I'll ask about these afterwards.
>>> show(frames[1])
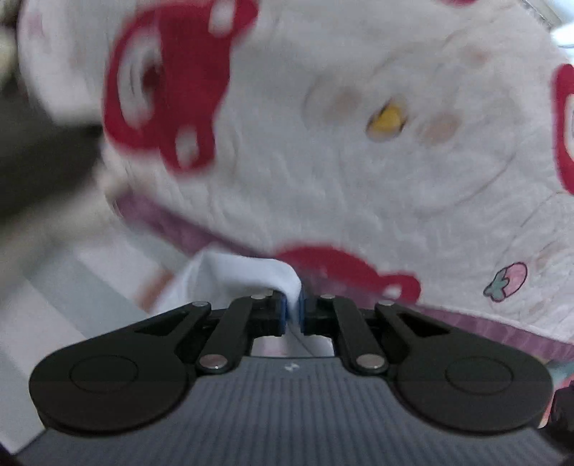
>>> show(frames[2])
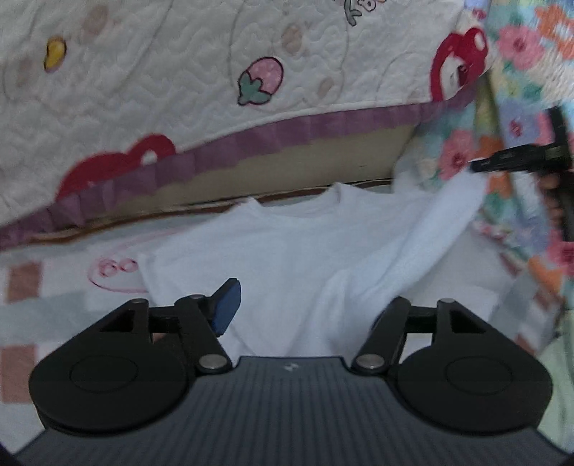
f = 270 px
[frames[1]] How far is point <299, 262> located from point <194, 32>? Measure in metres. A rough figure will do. 0.29
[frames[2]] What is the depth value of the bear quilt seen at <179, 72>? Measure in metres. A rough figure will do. 0.26
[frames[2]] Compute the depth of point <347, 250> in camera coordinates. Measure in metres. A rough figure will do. 0.38
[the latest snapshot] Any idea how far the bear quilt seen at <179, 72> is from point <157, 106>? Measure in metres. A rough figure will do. 0.05
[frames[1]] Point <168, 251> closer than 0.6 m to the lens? Yep.
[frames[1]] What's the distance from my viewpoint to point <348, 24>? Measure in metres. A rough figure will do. 0.20
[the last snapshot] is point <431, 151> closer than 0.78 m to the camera Yep.
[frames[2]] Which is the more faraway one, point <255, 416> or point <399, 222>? point <399, 222>
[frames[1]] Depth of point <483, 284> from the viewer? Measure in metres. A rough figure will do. 0.28
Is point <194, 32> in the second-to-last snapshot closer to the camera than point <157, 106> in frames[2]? Yep.
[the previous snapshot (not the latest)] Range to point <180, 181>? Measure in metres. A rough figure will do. 0.30
